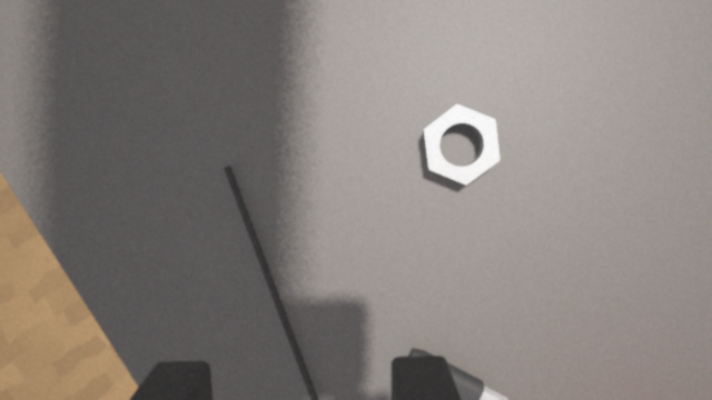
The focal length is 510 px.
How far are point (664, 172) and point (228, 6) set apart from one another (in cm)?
22.9

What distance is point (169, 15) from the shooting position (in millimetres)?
262

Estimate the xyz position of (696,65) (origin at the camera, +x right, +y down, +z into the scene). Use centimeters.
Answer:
(15.8, -6.2, 23.4)

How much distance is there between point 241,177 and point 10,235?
1.063 m

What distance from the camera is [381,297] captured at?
0.263 meters

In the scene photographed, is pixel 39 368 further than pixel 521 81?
Yes

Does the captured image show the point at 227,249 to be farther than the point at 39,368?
No

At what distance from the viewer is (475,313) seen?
0.258 metres

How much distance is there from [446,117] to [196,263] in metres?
0.153

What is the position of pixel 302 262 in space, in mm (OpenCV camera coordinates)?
(-28, 33, 267)

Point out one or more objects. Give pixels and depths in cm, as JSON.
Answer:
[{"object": "nut", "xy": [484, 139], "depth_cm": 23.2}]

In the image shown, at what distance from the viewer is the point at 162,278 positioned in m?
0.277

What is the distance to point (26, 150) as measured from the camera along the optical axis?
0.279 metres

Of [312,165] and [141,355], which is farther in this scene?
[141,355]

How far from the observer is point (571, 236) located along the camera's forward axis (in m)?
0.249

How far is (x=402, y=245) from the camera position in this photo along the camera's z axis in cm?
25.9

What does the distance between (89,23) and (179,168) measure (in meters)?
0.090

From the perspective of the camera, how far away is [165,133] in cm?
26.9
